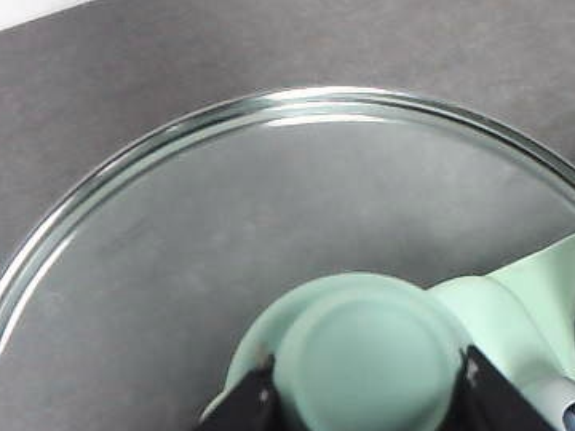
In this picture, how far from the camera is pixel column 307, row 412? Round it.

11cm, roughly.

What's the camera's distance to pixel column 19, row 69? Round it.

51cm from the camera.

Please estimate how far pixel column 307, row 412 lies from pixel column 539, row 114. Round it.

It's about 42cm.

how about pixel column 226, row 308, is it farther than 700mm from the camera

no

